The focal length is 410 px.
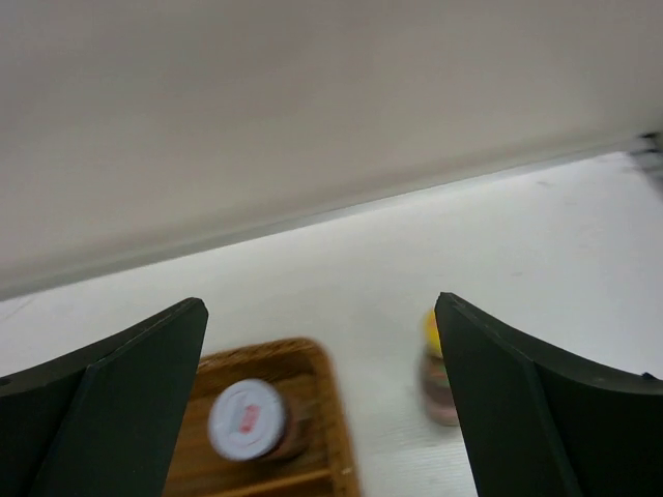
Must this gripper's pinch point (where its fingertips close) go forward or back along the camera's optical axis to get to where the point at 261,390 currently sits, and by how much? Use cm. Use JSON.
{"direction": "forward", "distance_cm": 19.0}

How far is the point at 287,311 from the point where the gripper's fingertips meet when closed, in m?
0.356

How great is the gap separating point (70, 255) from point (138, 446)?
1.992 feet

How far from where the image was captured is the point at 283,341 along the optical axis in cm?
40.9

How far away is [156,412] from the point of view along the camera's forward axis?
108mm

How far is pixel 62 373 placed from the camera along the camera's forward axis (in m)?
0.079

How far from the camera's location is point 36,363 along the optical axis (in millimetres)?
537

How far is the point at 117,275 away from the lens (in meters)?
0.592

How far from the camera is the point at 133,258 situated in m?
0.603

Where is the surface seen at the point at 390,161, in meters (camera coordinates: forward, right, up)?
(0.515, 0.072, 0.115)

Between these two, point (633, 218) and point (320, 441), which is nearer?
point (320, 441)

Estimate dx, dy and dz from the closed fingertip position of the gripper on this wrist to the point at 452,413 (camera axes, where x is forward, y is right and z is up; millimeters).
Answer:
(183, 102, -113)

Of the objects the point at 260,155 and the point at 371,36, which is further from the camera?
the point at 260,155

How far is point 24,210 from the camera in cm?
51.4

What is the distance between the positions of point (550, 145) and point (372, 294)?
0.302 meters

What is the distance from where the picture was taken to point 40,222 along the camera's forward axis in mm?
534

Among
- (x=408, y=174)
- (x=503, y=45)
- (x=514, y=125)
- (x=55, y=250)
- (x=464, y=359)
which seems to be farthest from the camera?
(x=55, y=250)

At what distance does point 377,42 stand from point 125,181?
1.097ft

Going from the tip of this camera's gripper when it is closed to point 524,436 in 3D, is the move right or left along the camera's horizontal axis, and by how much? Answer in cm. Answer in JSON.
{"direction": "right", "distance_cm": 4.3}

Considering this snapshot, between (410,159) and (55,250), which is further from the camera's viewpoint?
(55,250)

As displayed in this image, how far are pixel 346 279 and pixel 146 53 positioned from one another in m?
0.315

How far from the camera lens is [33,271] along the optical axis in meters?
0.619

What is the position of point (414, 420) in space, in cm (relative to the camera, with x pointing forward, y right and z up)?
(39.8, 8.0, -16.6)

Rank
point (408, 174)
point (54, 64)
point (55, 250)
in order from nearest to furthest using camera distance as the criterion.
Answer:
point (54, 64), point (408, 174), point (55, 250)

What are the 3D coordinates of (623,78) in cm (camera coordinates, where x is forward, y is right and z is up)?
(44.7, 32.2, 19.3)

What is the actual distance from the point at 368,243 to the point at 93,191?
34.8cm

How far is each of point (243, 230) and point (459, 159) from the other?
12.20 inches
